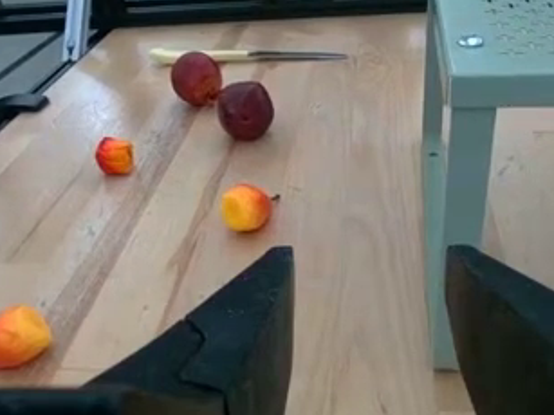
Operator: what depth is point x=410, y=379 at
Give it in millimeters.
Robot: Around 277 mm.
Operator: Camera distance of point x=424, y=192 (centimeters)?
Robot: Around 40 cm.
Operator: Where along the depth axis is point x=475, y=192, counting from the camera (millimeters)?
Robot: Around 213 mm.
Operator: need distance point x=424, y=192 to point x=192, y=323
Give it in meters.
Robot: Around 0.34 m.
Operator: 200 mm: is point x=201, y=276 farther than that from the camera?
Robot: Yep.
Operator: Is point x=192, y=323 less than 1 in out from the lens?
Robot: Nope.
